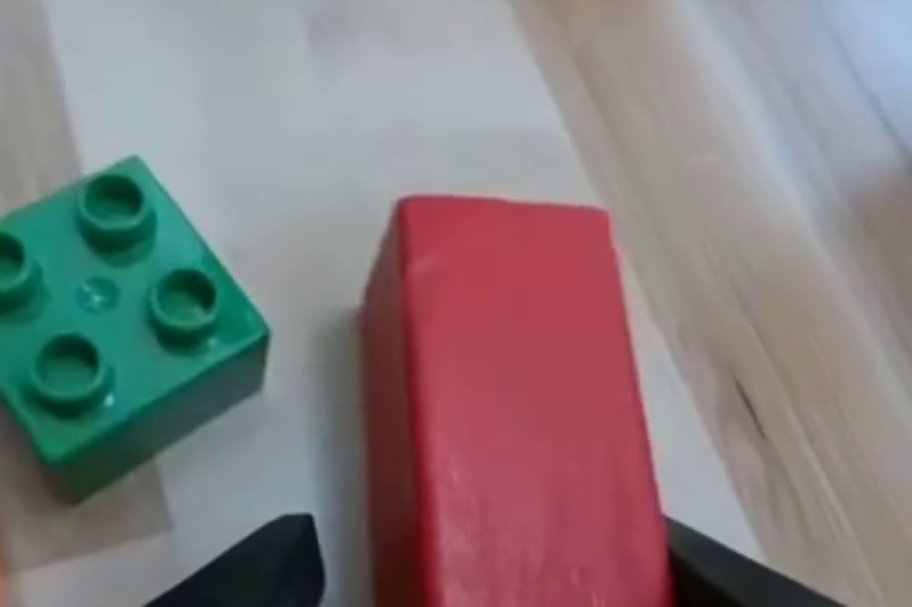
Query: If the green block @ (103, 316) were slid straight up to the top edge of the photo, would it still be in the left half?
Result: yes
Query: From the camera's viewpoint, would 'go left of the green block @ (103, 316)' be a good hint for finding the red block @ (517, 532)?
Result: no
